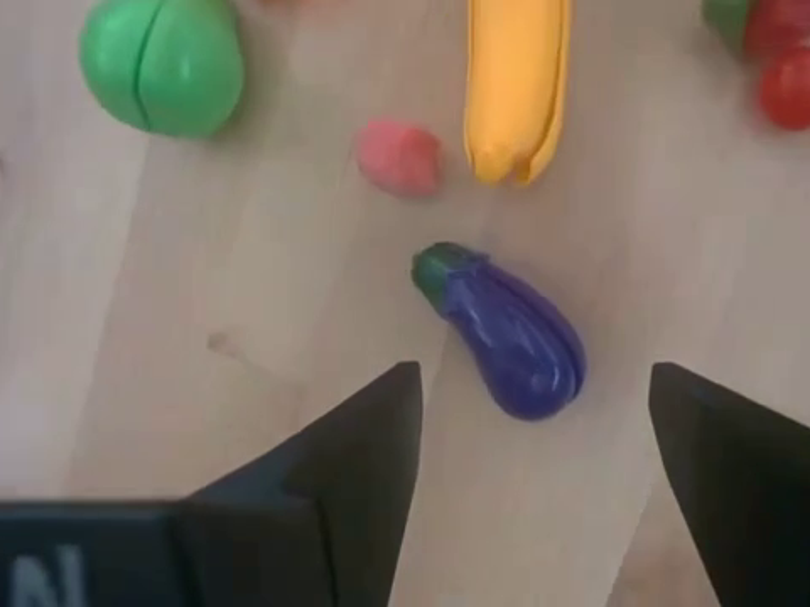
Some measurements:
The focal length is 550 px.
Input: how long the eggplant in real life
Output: 7.1 cm
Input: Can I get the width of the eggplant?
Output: 3.1 cm
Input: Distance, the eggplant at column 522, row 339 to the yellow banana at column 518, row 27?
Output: 9.9 cm
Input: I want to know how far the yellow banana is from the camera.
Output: 17.1 cm
